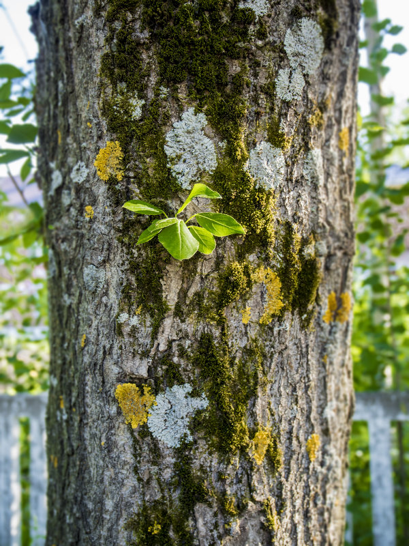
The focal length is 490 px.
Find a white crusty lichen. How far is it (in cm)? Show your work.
Location: (189, 149)
Edge pixels: (188, 188), (189, 108)
Span in the image = √((189 − 188)² + (188 − 108)²) = 80 px
Actual span ≈ 6.6 cm
Depth = focal length × actual span / span in the image = 490 × 6.6 / 80 = 40.4 cm
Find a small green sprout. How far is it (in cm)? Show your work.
Location: (180, 230)
Edge pixels: (123, 205), (243, 227)
Span in the image = √((243 − 123)² + (227 − 205)²) = 122 px
Actual span ≈ 9.2 cm
Depth = focal length × actual span / span in the image = 490 × 9.2 / 122 = 37.0 cm
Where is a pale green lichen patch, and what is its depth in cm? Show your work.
Location: (300, 58)
Edge pixels: (286, 100), (312, 20)
Span in the image = √((312 − 286)² + (100 − 20)²) = 84 px
Actual span ≈ 7.3 cm
Depth = focal length × actual span / span in the image = 490 × 7.3 / 84 = 42.6 cm
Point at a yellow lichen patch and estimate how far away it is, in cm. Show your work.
Location: (271, 293)
Edge pixels: (266, 267), (270, 321)
Span in the image = √((270 − 266)² + (321 − 267)²) = 54 px
Actual span ≈ 4.6 cm
Depth = focal length × actual span / span in the image = 490 × 4.6 / 54 = 41.7 cm
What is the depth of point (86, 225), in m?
0.424
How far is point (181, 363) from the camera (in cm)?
39.5
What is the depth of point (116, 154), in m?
0.405
